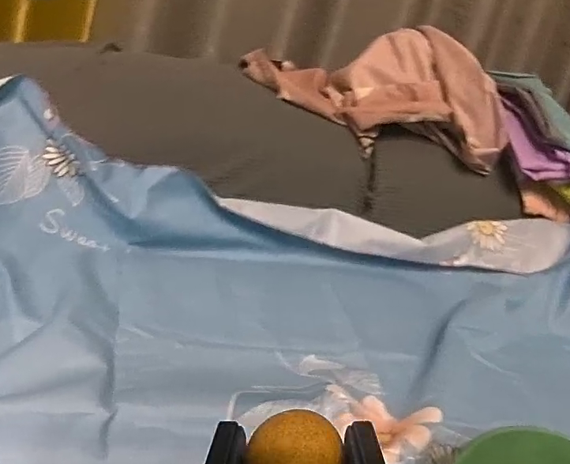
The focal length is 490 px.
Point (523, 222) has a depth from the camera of 65.2 cm.
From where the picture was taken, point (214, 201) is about 56.2 cm away.
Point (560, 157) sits 64.9 cm from the camera.
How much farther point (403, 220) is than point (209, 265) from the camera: 10.8 cm.
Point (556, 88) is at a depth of 126.7 cm.
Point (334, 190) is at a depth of 64.2 cm.
